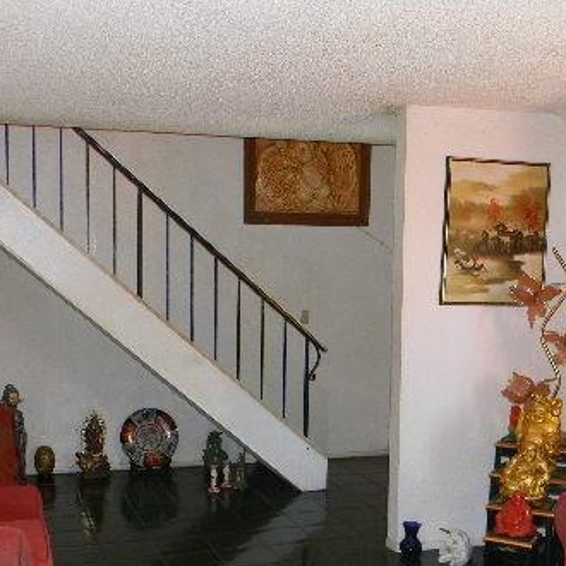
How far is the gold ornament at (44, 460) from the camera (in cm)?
658.6
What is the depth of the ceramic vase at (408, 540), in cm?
482.8
